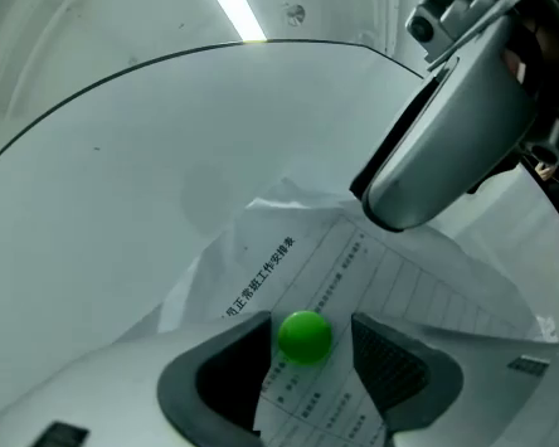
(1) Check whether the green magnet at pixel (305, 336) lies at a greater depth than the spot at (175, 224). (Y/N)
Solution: N
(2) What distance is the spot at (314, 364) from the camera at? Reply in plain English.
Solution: Seen from the camera, the spot at (314, 364) lies at a depth of 0.091m.
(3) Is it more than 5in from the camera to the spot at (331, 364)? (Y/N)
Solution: N
